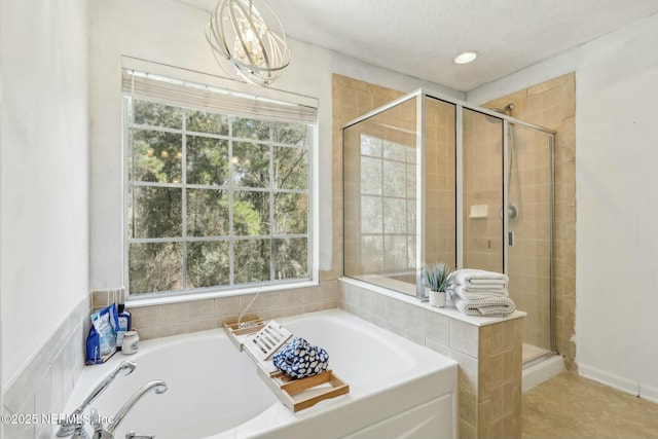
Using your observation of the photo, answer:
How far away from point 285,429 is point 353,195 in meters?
1.71

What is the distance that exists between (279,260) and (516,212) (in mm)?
2029

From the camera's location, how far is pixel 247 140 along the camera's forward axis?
225 cm

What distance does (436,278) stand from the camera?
175 cm

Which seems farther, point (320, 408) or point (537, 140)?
point (537, 140)

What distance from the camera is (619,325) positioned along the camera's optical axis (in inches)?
87.0

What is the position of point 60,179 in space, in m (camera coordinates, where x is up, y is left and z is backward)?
(0.16, 1.05, -1.21)

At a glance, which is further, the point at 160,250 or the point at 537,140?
the point at 537,140

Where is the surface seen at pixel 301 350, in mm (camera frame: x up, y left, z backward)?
(-582, 122, -1382)

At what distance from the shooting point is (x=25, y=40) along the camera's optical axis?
89cm

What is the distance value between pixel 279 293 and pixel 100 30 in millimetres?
1911

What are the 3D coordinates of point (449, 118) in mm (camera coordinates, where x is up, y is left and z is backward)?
(662, -794, -2037)

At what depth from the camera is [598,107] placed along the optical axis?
7.63 feet

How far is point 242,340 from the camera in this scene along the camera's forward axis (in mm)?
1798

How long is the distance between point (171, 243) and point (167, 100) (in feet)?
2.94

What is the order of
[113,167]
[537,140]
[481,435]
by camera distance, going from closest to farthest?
[481,435] < [113,167] < [537,140]

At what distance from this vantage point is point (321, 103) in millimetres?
2445

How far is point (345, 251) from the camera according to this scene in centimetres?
254

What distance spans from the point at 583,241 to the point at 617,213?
0.30 metres

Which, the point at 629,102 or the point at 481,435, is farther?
the point at 629,102

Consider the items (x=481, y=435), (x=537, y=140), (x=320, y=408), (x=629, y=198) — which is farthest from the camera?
(x=537, y=140)

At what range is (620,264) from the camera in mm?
2207

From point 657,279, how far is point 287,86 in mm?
2849
